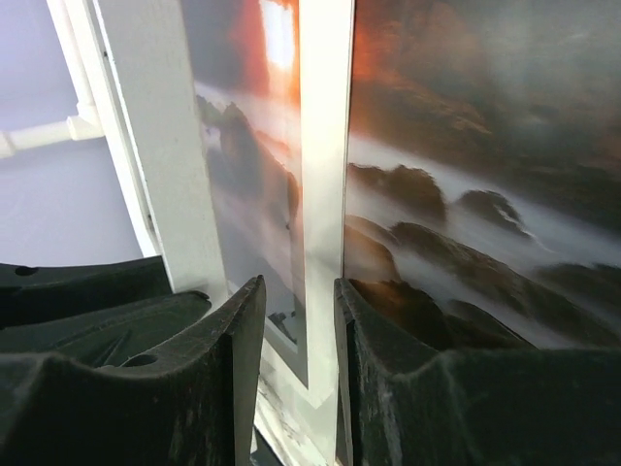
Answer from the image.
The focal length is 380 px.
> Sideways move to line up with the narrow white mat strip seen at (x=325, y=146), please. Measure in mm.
right by 10 millimeters
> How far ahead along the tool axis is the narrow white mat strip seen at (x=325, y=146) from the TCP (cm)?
roughly 2.6 centimeters
